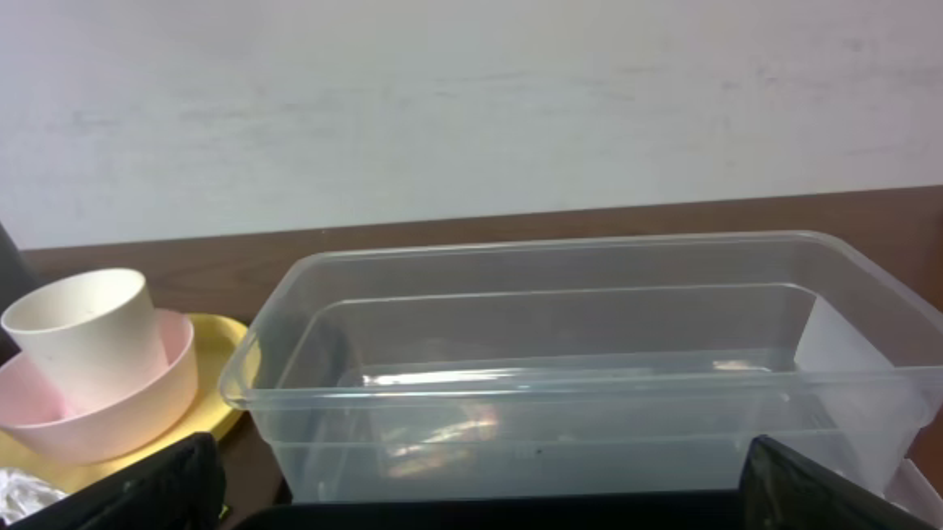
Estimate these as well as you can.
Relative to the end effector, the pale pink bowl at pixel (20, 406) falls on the left.
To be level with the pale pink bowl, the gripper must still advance 0.183 m.
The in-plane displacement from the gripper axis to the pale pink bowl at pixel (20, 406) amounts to 0.276 m left and 0.124 m down.
